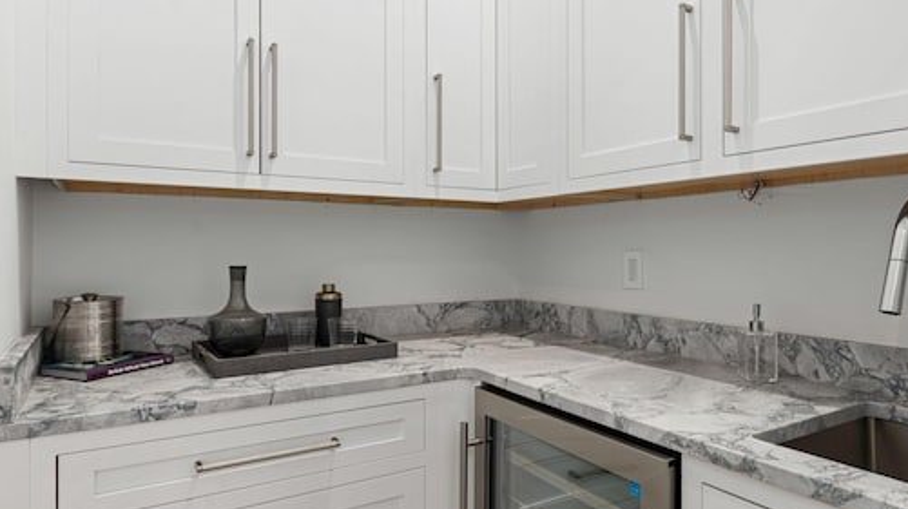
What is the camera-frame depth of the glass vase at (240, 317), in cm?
155.3
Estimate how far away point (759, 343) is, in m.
1.440
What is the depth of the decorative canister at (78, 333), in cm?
145.4
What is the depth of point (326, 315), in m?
1.783
